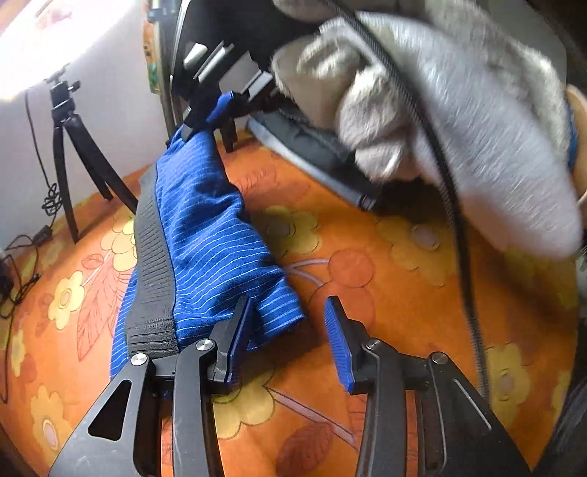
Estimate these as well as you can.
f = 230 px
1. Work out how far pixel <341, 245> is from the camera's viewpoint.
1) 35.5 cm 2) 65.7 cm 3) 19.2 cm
3)
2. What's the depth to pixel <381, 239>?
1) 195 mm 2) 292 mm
1)
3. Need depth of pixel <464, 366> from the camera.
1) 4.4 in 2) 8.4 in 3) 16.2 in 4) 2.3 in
1)
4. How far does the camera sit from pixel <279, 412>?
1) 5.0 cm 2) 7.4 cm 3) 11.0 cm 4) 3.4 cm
3)
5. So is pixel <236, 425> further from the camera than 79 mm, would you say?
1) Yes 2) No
1)
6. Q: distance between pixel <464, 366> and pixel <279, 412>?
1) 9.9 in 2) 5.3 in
2)
